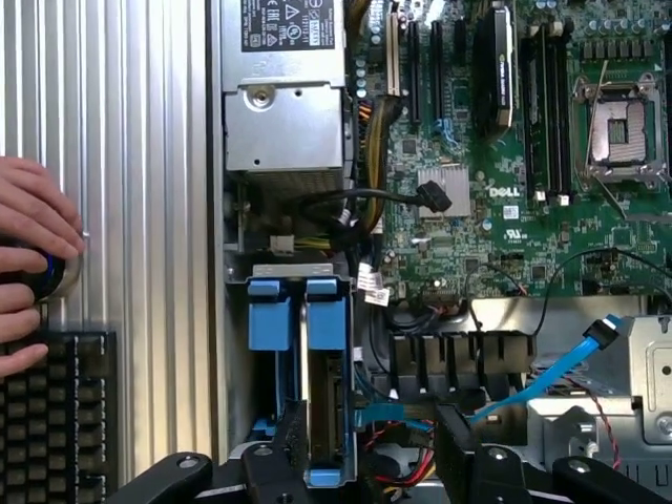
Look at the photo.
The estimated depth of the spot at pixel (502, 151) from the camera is 36.7 cm.
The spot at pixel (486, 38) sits 31.7 cm from the camera.
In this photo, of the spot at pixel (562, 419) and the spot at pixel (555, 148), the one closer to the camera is the spot at pixel (562, 419).
